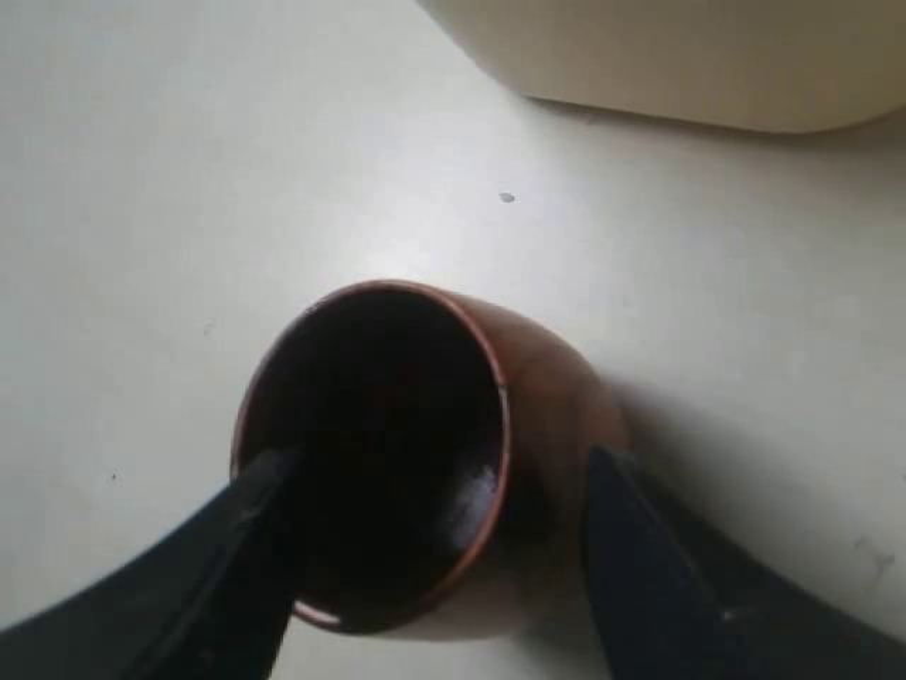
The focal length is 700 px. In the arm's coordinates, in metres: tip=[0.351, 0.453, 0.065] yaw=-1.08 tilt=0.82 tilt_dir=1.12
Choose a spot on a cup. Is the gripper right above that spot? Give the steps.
Cup: pixel (445, 418)
Going straight down, the gripper lands at: (604, 503)
Error right in the image ≈ -0.036 m
Error up in the image ≈ 0.022 m
Image right, in the arm's axes = (cos(yaw), sin(yaw)) = (cos(-1.08), sin(-1.08)) = (0.471, -0.882)
Image up, in the arm's axes = (-sin(yaw), cos(yaw)) = (0.882, 0.471)
Move = error right · image right + error up · image up = -0.036 · (0.471, -0.882) + 0.022 · (0.882, 0.471) = (0.002, 0.042) m
New position = tip + move = (0.351, 0.453) + (0.002, 0.042) = (0.353, 0.495) m
Length of the move = √(0.002² + 0.042²) = 0.042 m
Lined up (within 0.02 m)? 0.042 ≥ 0.02, so no
